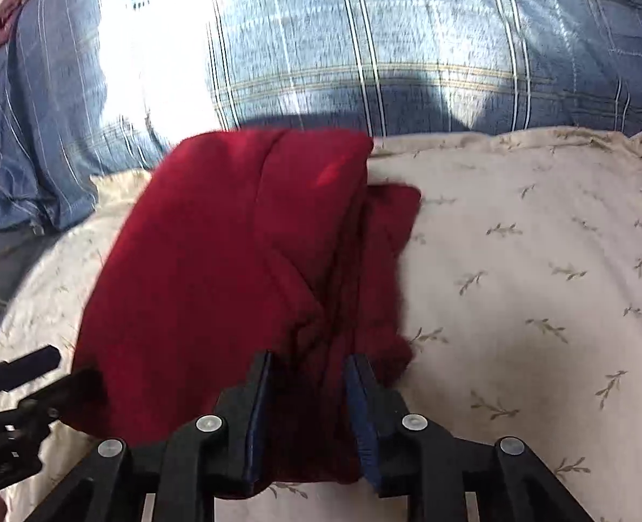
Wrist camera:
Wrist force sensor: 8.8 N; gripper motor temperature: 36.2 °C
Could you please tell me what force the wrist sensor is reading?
The wrist force sensor is reading 8.8 N.
What is the direct line distance between the spot at [176, 462] and the spot @ [232, 271] (cm)? Just the number.
12.1
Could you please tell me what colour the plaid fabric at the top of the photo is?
Mostly blue, with pale stripes
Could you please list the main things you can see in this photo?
I can see a folded dark red cloth item, a cream leaf-printed sheet, a blue plaid fabric and black gripper parts.
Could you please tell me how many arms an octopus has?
Eight arms
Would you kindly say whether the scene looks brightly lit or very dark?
Brightly lit, with a sunlit patch
How far does the spot at [228, 252] lie from the point of view of this shot (cm)? Just the number.
18.0
